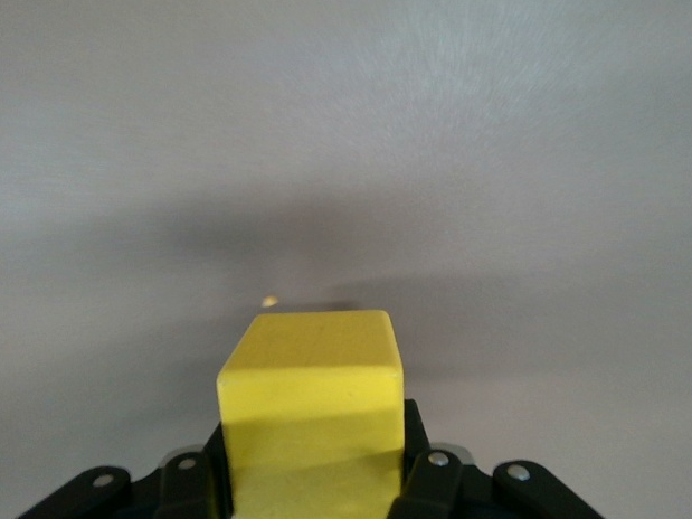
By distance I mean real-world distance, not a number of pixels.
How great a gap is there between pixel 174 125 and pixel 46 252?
0.249ft

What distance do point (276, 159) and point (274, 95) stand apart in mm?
23

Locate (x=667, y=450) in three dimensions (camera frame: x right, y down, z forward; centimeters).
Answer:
(14.6, 8.7, 19.2)

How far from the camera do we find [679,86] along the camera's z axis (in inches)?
6.13

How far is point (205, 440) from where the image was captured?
7.72 inches

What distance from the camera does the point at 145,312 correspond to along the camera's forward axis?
0.182 metres

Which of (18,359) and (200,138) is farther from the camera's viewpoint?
(18,359)

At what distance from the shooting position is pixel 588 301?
0.176m

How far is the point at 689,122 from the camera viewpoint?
15.8cm

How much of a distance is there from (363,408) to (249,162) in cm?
10.1

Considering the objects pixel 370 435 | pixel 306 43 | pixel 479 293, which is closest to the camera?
pixel 370 435

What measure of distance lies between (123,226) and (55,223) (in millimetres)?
28

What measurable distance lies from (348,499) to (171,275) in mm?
110

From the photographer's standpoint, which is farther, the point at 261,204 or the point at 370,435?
the point at 261,204

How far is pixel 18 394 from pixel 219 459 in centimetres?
13.2

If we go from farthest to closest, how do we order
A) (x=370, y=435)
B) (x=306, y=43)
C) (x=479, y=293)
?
(x=479, y=293) > (x=306, y=43) > (x=370, y=435)

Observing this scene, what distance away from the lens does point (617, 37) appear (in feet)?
0.500

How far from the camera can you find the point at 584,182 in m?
0.165

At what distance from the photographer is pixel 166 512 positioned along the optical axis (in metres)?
0.088

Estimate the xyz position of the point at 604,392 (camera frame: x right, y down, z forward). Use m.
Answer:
(0.113, 0.058, 0.186)

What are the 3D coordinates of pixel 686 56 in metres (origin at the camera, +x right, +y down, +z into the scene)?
(0.123, -0.073, 0.153)

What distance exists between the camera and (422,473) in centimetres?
10.7

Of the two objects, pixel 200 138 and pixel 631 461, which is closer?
pixel 200 138
